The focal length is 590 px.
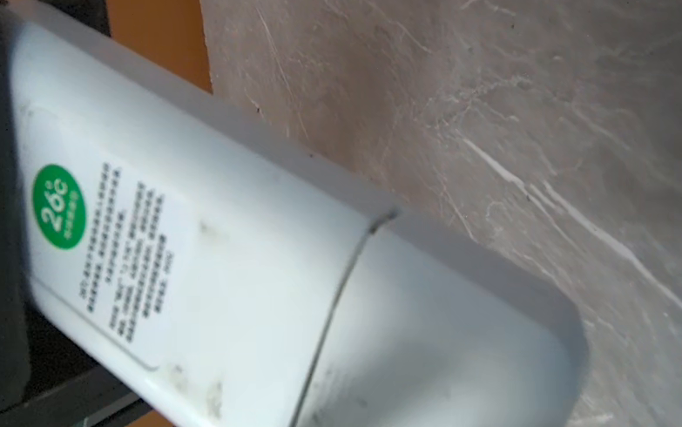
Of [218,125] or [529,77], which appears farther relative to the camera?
[529,77]

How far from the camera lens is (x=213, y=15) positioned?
533 millimetres

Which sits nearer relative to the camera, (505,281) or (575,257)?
(505,281)

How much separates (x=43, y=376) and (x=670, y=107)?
0.469ft

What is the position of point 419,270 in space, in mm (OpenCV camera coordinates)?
(11, 7, 83)

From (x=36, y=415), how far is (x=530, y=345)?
4.13 inches

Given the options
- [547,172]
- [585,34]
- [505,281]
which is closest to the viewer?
[505,281]

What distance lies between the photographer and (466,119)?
0.193 meters

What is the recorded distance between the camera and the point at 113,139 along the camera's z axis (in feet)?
0.341

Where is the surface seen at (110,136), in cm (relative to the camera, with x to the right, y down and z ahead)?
(-3.9, -1.3, 10.4)

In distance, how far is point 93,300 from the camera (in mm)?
114

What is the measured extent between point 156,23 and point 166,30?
11 millimetres

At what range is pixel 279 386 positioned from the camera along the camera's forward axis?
9.6 cm

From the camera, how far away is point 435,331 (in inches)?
3.23

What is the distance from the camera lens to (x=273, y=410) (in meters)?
0.098

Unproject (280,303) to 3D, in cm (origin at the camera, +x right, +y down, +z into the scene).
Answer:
(-0.9, 1.3, 9.3)

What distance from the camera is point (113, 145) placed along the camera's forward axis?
104 millimetres

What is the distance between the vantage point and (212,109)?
104 mm

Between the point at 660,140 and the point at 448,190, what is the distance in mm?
95

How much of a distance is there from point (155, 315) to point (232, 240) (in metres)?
0.023

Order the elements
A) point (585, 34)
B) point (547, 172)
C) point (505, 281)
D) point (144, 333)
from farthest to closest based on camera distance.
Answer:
point (547, 172) → point (585, 34) → point (144, 333) → point (505, 281)

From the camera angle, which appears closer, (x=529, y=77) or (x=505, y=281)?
(x=505, y=281)
